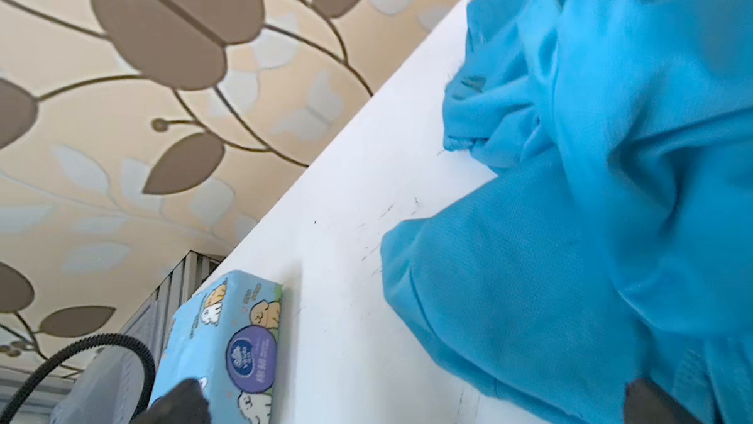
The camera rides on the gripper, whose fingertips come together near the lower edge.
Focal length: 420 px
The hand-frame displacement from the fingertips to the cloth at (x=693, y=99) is 0.114 meters right, 0.033 meters up and 0.098 meters forward.
